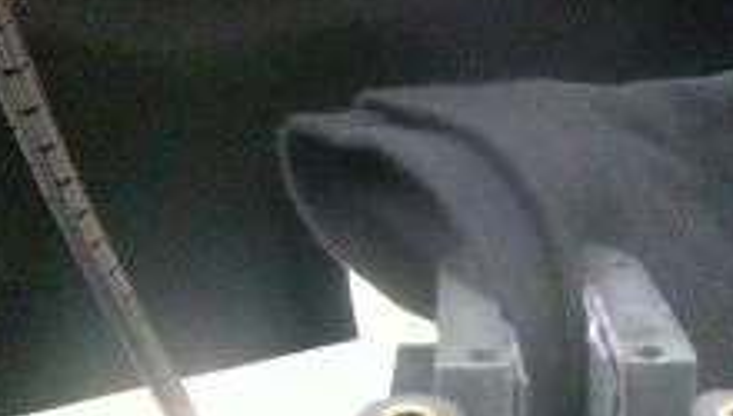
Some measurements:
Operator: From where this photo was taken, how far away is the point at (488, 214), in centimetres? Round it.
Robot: Around 10 cm.
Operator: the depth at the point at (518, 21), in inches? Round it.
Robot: It's roughly 46 in from the lens.
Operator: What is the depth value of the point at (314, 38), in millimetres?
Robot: Maybe 1120 mm.
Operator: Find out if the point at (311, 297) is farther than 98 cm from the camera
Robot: Yep.
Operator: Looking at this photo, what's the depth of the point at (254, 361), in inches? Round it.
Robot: About 53 in.
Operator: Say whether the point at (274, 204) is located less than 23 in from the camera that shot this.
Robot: Nope.
